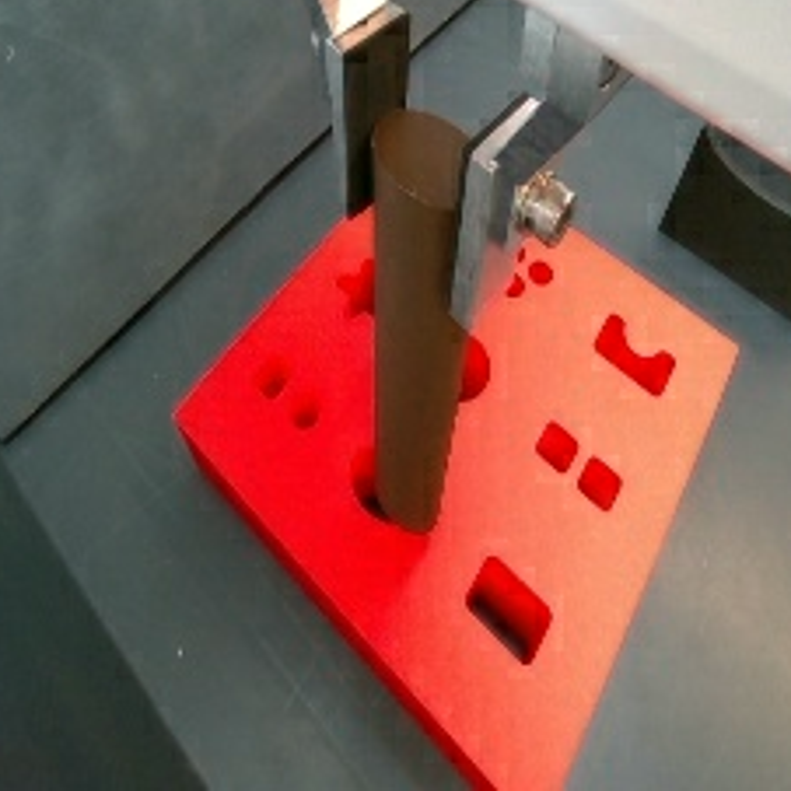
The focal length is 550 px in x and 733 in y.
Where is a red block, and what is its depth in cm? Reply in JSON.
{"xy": [467, 649], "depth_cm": 24.6}
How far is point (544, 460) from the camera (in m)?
0.315
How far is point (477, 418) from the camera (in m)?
0.296
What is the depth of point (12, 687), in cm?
20.2
